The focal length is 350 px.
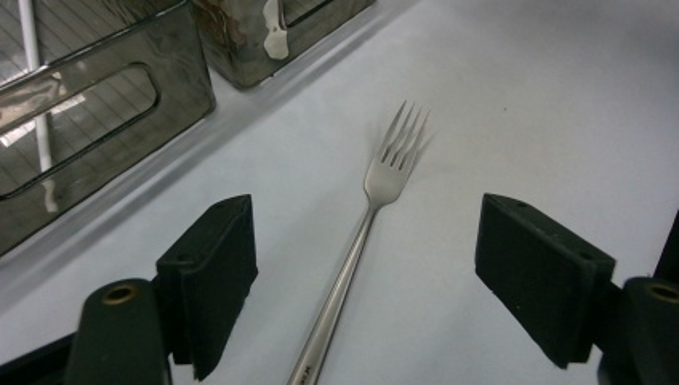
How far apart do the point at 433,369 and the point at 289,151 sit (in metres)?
0.143

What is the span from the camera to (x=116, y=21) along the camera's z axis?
242 millimetres

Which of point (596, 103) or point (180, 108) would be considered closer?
point (180, 108)

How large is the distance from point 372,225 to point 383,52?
140 millimetres

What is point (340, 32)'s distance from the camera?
264 mm

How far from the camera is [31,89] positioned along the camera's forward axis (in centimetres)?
12.8

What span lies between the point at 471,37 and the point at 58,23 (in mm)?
303

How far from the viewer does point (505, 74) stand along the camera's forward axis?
26.7cm

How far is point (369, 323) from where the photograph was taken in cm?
17.6

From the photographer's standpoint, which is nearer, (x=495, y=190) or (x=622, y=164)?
(x=495, y=190)

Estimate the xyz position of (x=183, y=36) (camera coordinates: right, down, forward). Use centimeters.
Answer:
(-7.4, -7.5, 16.4)

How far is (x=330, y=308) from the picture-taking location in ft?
0.580

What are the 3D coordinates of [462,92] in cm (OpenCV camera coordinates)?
(9.0, -7.4, 25.3)

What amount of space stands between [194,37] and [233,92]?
0.196ft

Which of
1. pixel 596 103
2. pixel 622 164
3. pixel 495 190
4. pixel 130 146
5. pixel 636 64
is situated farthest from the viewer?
pixel 636 64

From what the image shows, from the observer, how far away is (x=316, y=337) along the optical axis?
0.170 meters

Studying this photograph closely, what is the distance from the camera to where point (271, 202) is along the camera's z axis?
199 mm
